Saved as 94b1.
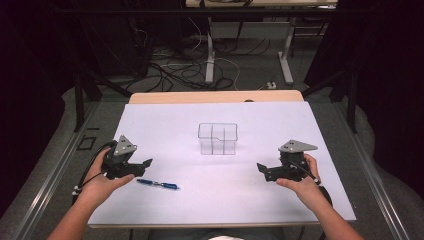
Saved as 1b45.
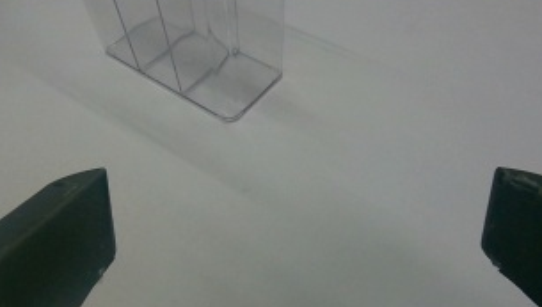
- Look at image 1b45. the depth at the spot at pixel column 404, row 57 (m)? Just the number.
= 0.277
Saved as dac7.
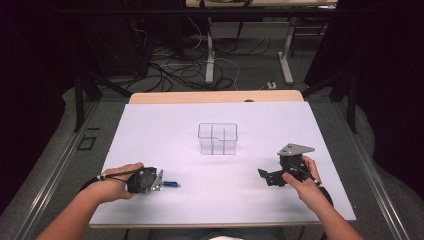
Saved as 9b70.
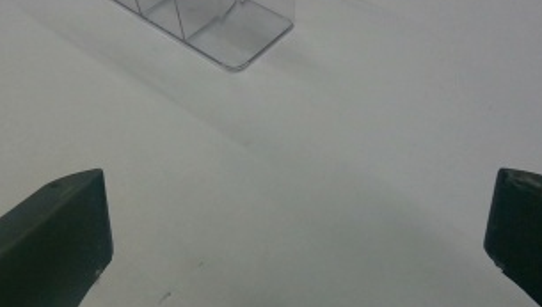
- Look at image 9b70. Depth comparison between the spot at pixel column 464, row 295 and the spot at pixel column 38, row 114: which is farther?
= spot at pixel column 38, row 114
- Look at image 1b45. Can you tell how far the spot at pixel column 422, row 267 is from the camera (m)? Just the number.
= 0.186
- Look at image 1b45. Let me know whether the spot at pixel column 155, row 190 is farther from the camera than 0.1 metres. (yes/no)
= Yes
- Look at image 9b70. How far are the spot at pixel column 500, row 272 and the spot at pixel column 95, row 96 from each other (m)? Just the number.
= 0.217
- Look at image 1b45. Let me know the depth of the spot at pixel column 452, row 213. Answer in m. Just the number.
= 0.202
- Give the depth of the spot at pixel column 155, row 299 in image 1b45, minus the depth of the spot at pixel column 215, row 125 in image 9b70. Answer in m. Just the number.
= -0.027
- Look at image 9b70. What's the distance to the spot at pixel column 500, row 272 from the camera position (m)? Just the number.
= 0.161
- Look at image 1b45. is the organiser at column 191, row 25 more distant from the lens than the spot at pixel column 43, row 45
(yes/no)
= No
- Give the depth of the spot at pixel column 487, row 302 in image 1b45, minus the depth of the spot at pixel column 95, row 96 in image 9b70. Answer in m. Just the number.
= -0.039
